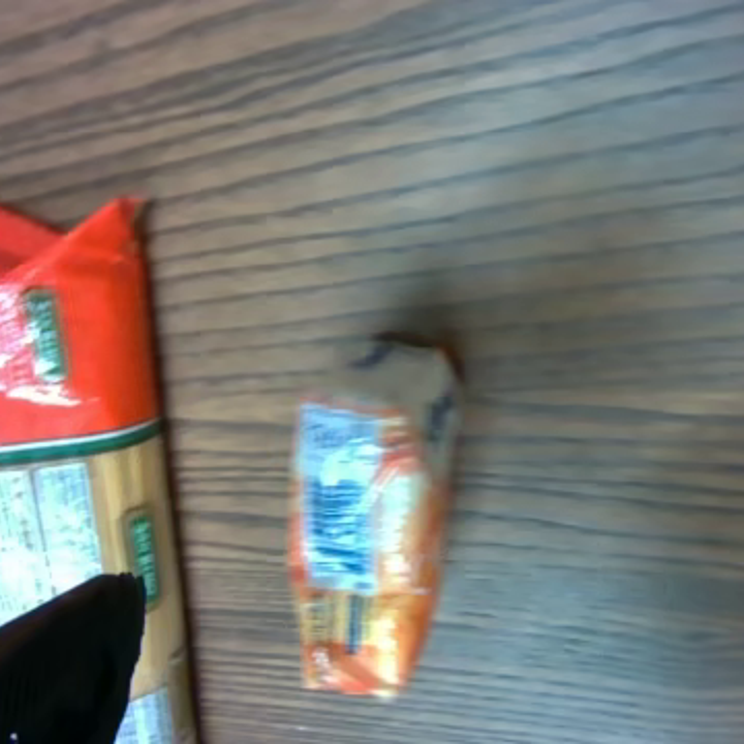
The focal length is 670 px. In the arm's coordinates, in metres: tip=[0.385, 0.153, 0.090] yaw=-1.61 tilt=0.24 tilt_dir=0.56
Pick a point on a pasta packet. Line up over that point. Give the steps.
Pasta packet: pixel (3, 331)
Where the gripper would land: (508, 416)
Error right in the image ~ -0.126 m
Error up in the image ~ 0.027 m
Image right, in the arm's axes = (cos(yaw), sin(yaw)) = (cos(-1.61), sin(-1.61)) = (-0.039, -0.999)
Image up, in the arm's axes = (-sin(yaw), cos(yaw)) = (0.999, -0.039)
Move = error right * image right + error up * image up = -0.126 * (-0.039, -0.999) + 0.027 * (0.999, -0.039) = (0.032, 0.125) m
Goal = tip + move = (0.385, 0.153) + (0.032, 0.125) = (0.417, 0.278) m
Distance to move = sqrt(0.032**2 + 0.125**2) = 0.129 m
Lined up before moving (within 0.02 m)? 0.129 >= 0.02, so no
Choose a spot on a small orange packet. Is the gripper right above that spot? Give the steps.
Small orange packet: pixel (379, 420)
Where the gripper would land: (508, 416)
Error right in the image ~ -0.024 m
Error up in the image ~ 0.013 m
Image right, in the arm's axes = (cos(yaw), sin(yaw)) = (cos(-1.61), sin(-1.61)) = (-0.039, -0.999)
Image up, in the arm's axes = (-sin(yaw), cos(yaw)) = (0.999, -0.039)
Move = error right * image right + error up * image up = -0.024 * (-0.039, -0.999) + 0.013 * (0.999, -0.039) = (0.014, 0.023) m
Goal = tip + move = (0.385, 0.153) + (0.014, 0.023) = (0.399, 0.176) m
Distance to move = sqrt(0.014**2 + 0.023**2) = 0.027 m
Lined up (within 0.02 m)? 0.027 >= 0.02, so no
